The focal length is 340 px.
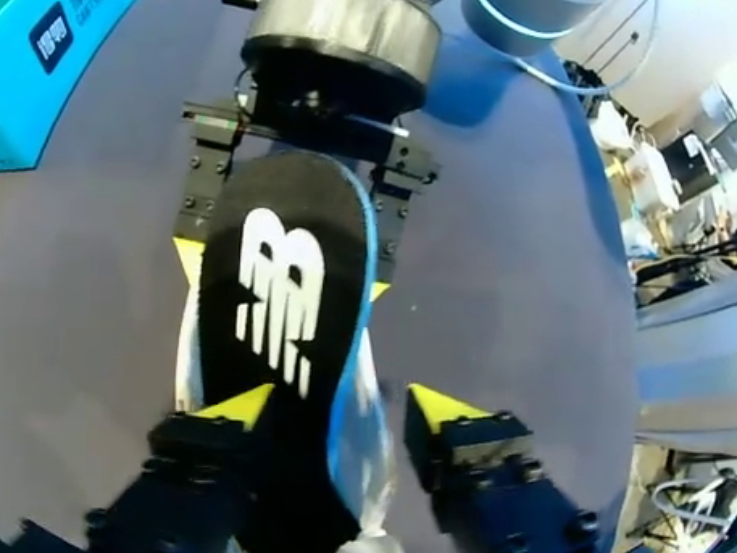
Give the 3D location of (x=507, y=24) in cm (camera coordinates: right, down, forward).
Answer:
(11.3, -19.2, 19.6)

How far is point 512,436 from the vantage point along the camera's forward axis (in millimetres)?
75

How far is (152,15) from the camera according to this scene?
0.814 ft

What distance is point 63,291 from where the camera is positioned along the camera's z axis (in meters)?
0.176

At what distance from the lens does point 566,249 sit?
304 mm

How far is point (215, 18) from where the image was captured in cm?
26.6

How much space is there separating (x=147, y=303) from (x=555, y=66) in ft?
1.978

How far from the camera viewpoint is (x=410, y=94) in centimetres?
9.7

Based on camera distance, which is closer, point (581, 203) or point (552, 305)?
point (552, 305)

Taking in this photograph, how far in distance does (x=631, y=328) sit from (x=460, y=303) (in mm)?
252

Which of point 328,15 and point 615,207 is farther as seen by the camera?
point 615,207

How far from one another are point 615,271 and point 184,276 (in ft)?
1.405

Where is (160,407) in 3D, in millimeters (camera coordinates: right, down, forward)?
(-135, 89, 183)

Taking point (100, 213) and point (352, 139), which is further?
point (100, 213)

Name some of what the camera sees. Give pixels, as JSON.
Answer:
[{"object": "black insole", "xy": [274, 300]}]

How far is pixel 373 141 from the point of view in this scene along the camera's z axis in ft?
0.502

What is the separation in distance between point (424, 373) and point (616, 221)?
32.6 centimetres

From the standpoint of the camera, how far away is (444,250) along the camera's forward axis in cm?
26.3
